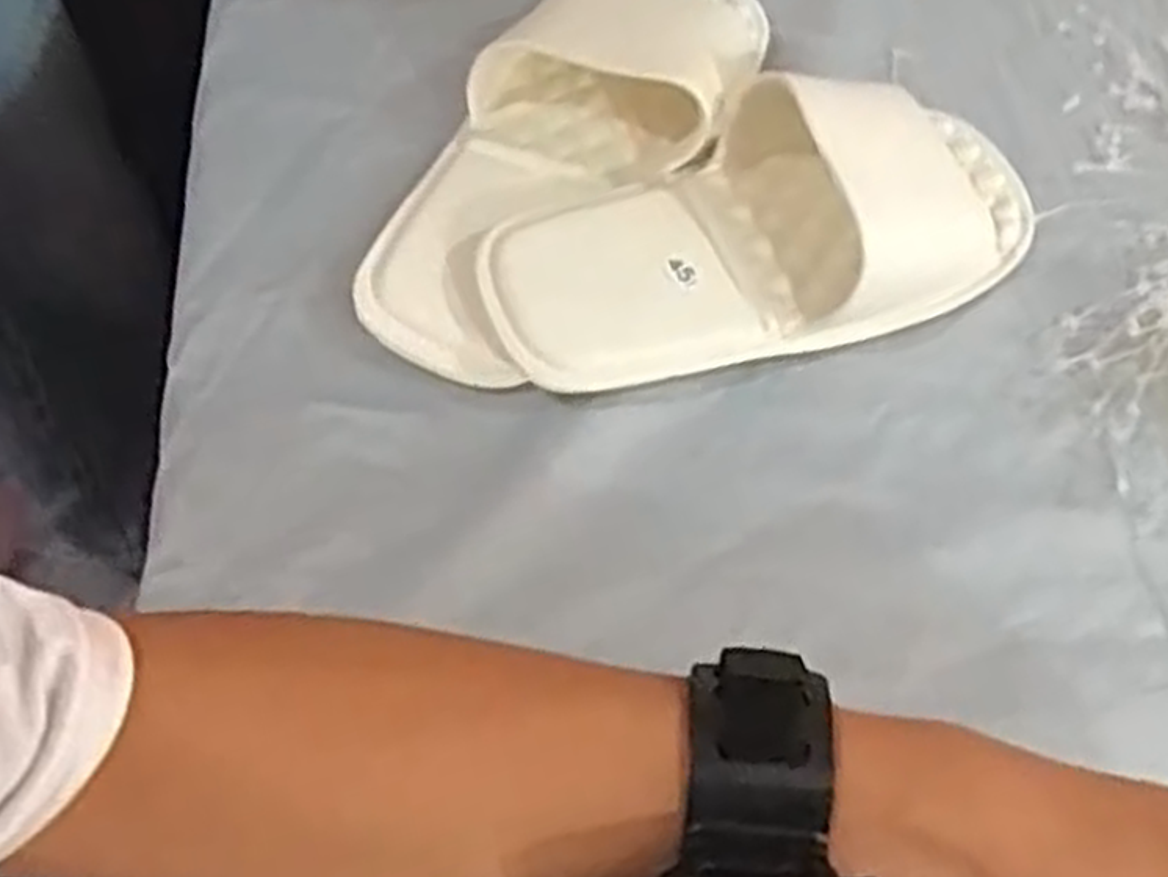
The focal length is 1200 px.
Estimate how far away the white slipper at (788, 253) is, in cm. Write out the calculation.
Edges: (484, 316), (1005, 159)
True size parallel to the image plane ≈ 20.3 cm
Size in pixels = √((1005 - 484)² + (316 - 159)²) = 544 px
Depth = focal length × true size / size in pixels = 1200 × 20.3 / 544 = 44.8 cm
